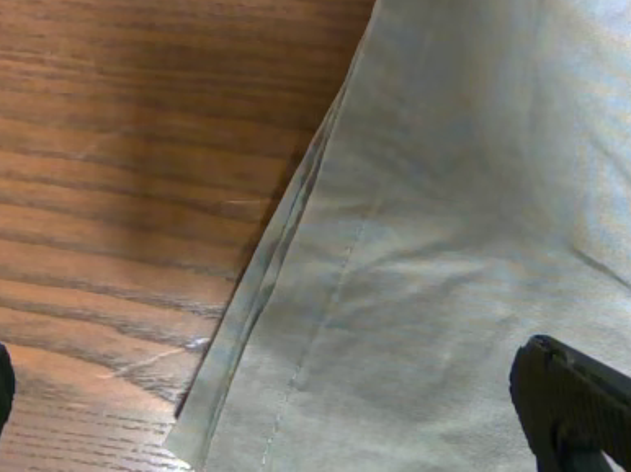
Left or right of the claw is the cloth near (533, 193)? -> It's right for the cloth near (533, 193).
